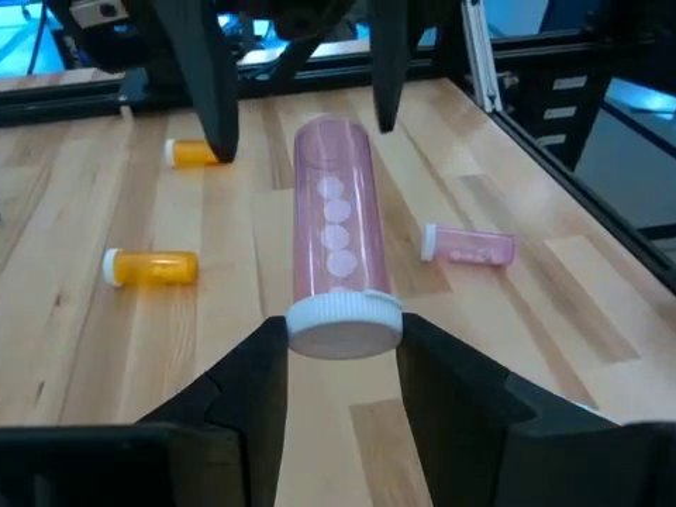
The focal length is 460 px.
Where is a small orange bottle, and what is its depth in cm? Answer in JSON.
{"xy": [133, 268], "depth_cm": 32.9}
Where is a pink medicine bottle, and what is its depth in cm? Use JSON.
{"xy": [342, 316], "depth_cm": 9.2}
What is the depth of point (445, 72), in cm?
59.9
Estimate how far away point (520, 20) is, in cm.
328.6
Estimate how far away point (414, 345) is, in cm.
9.2
